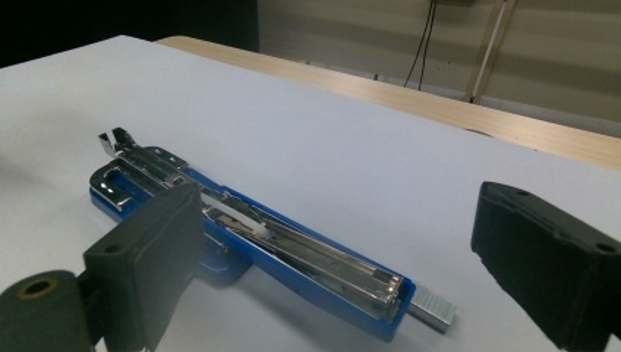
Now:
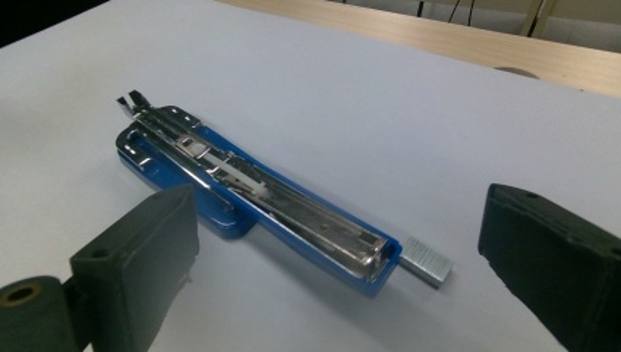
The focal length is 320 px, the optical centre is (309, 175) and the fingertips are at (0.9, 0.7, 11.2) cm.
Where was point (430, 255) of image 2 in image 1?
[433, 299]
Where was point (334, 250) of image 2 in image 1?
[348, 289]
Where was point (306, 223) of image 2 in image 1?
[315, 263]
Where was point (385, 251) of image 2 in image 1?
[401, 290]
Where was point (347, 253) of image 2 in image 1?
[364, 291]
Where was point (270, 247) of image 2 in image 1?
[266, 293]
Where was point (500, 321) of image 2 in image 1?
out of view
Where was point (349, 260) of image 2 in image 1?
[365, 300]
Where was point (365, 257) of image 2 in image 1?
[382, 296]
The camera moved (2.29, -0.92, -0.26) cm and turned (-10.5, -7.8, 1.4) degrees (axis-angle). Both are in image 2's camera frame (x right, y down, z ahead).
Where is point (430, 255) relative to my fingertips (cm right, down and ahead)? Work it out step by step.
Match in image 1: (433, 299)
Lens distortion: small
With the camera's turn undone = (433, 299) rotated by (10.5, 7.8, -1.4) degrees = (480, 237)
Parallax in x = 480 - 430 = 50 px
Pixels from centre = 480 - 309 = 171 px
Depth = (focal length * move right - pixels from centre * move ahead) / parallax = (320 * 2.29 - 171 * (-0.26)) / 50 = (732.8 - (-44.46)) / 50 = 777.26 / 50 = 15.5 cm
Right of the camera = (x - centre x) * depth / focal length = (430 - 309) * 15.5 / 320 = 5.9 cm
Down from the camera = (y - centre y) * depth / focal length = (255 - 175) * 15.5 / 320 = 3.9 cm
Offset = (right, down, depth) - fingertips = (5.9, 3.9, 15.5) - (0.9, 0.7, 11.2) = (5.0, 3.2, 4.3) cm
Is that point where the fingertips would close? no
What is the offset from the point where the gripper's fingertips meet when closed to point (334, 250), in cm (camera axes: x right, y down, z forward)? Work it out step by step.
Match in image 1: (348, 289)
Lens distortion: small
With the camera's turn undone = (348, 289) rotated by (10.5, 7.8, -1.4) degrees = (392, 227)
Parallax in x = 392 - 334 = 58 px
Pixels from centre = 392 - 309 = 83 px
Depth = (focal length * move right - pixels from centre * move ahead) / parallax = (320 * 2.29 - 83 * (-0.26)) / 58 = (732.8 - (-21.58)) / 58 = 754.38 / 58 = 13.0 cm
Right of the camera = (x - centre x) * depth / focal length = (334 - 309) * 13.0 / 320 = 1.0 cm
Down from the camera = (y - centre y) * depth / focal length = (250 - 175) * 13.0 / 320 = 3.0 cm
Offset = (right, down, depth) - fingertips = (1.0, 3.0, 13.0) - (0.9, 0.7, 11.2) = (0.1, 2.3, 1.8) cm
Is that point where the fingertips would close? no
